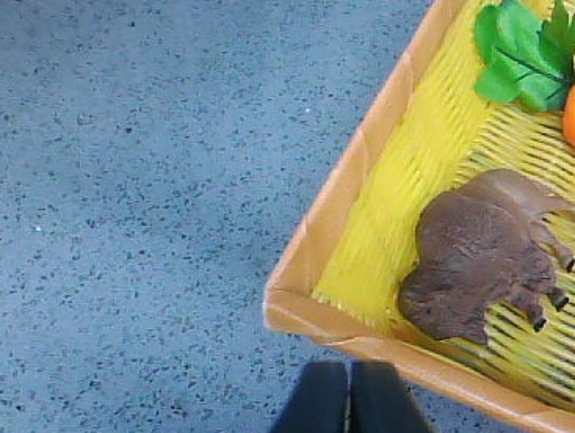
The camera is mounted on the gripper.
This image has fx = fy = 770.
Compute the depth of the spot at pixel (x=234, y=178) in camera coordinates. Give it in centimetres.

~35 centimetres

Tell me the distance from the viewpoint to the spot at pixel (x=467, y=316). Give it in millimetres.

~270 millimetres

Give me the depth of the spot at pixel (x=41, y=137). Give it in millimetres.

~360 millimetres

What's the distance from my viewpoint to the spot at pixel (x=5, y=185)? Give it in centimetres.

~35 centimetres

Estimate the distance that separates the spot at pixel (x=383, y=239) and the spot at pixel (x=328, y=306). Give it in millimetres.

~53 millimetres

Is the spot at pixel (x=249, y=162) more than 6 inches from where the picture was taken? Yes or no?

Yes

